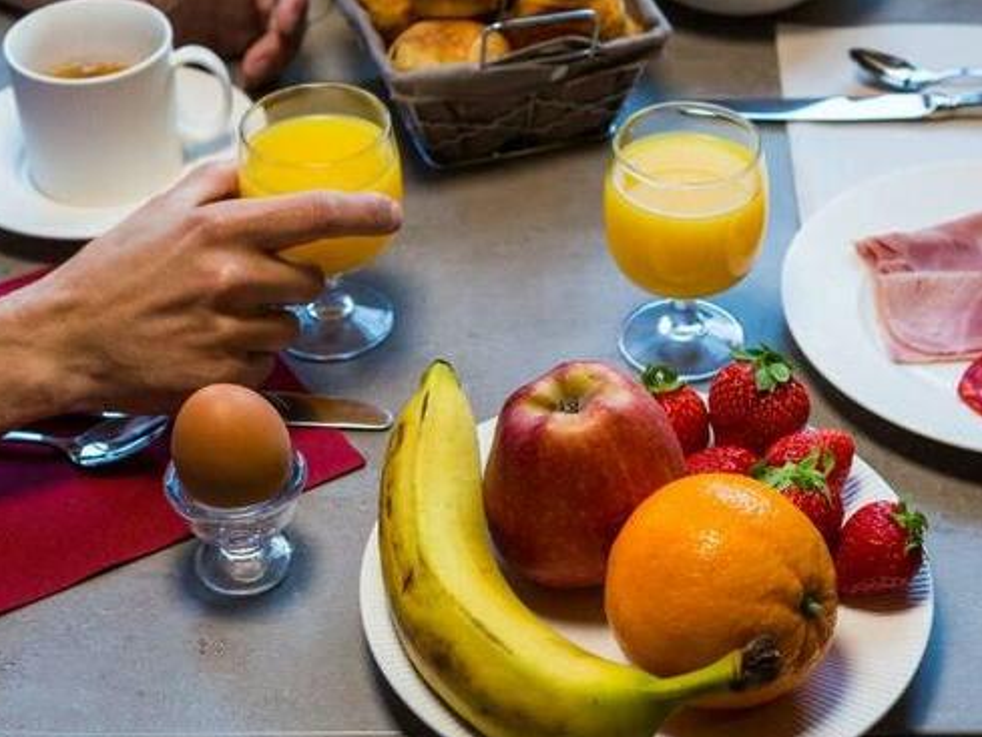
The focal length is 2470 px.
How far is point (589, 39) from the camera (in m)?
1.152
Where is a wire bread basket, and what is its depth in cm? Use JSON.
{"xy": [513, 83], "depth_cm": 114.5}
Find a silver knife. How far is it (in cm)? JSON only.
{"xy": [926, 105], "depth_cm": 123.0}
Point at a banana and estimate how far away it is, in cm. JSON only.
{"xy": [497, 623], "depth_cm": 88.6}
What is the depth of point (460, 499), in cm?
94.2
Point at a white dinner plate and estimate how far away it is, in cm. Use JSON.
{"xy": [697, 733], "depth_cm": 89.6}
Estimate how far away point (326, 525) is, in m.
1.005
